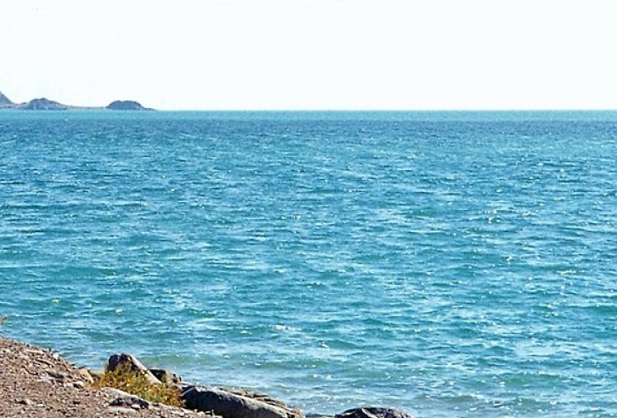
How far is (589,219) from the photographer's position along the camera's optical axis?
153ft

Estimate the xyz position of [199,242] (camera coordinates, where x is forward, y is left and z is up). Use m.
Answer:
(36.88, 3.69, -1.12)

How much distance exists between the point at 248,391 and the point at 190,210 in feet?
99.5

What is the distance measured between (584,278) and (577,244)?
24.3ft

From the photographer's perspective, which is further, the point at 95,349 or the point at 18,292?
the point at 18,292

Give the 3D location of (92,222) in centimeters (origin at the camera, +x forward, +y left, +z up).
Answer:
(4140, 821, -52)

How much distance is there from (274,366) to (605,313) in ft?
31.9

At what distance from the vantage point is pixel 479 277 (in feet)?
102

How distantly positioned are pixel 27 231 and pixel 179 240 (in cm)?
547

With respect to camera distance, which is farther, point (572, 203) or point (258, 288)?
point (572, 203)

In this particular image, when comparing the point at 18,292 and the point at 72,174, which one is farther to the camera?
the point at 72,174

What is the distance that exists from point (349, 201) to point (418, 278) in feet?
72.3

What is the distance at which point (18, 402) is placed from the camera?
40.8ft

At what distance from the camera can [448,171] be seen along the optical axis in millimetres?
75504

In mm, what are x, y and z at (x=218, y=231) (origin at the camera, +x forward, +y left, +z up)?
(40033, 3292, -828)

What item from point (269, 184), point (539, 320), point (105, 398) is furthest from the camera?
point (269, 184)

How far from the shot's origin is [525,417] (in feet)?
57.2

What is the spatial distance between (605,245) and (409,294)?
42.4 feet

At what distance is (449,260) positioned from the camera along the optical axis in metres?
33.9

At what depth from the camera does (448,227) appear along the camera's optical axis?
4252 centimetres

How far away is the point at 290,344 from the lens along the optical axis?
2175 cm

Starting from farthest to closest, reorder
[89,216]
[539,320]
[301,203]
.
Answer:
[301,203] > [89,216] > [539,320]

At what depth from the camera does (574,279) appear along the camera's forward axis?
30.9 meters
